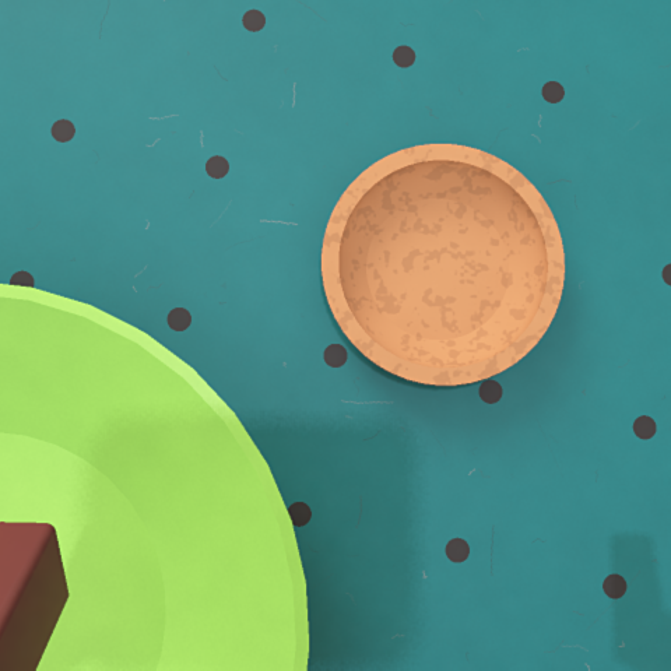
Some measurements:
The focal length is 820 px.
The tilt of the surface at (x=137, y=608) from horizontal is 0 deg.
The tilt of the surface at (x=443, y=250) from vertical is 90 deg.
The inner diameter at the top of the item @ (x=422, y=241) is 5 cm.
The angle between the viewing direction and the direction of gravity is 6 deg.
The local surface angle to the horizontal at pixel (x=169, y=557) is 26 deg.
